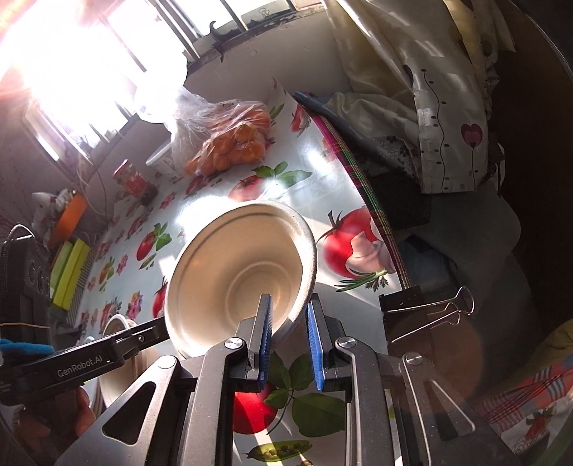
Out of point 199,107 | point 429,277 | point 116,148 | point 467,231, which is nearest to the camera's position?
point 199,107

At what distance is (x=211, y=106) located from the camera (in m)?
0.348

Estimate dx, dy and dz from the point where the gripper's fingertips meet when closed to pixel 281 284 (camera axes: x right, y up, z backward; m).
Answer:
(-0.005, 0.004, -0.045)

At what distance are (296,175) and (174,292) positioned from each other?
0.647ft

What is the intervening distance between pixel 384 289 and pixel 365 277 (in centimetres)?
1.8

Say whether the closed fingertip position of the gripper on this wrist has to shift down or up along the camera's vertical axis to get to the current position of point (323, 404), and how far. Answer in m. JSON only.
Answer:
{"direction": "down", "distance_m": 0.076}

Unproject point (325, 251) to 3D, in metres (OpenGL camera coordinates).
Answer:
(0.035, -0.007, -0.192)

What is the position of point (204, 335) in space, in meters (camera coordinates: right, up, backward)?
(-0.063, -0.071, -0.153)

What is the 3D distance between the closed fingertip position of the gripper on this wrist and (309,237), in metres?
0.042

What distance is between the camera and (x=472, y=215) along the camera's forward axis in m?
0.338

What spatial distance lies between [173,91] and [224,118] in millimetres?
135

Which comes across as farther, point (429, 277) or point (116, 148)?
point (116, 148)

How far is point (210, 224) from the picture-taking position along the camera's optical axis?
0.184 m

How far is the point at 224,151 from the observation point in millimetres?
341

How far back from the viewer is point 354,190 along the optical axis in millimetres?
205

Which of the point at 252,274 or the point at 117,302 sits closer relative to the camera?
the point at 252,274

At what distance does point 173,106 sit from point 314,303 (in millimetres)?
315

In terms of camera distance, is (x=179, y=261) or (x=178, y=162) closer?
(x=179, y=261)

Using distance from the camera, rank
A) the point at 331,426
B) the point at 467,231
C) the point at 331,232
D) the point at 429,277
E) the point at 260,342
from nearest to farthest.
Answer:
1. the point at 260,342
2. the point at 331,426
3. the point at 331,232
4. the point at 467,231
5. the point at 429,277

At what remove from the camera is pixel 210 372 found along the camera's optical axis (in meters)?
0.062

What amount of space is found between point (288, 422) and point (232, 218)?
0.171 m

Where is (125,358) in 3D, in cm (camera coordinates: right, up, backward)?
(-10.5, -7.6, -10.1)

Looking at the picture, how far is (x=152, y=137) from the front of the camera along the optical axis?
0.533 m

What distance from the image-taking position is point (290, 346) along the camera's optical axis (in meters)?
0.159

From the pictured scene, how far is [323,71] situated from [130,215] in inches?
27.93

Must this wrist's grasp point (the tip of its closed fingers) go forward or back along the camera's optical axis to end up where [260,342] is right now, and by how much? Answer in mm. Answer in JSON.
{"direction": "back", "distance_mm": 48}

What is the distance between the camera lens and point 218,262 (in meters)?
0.192
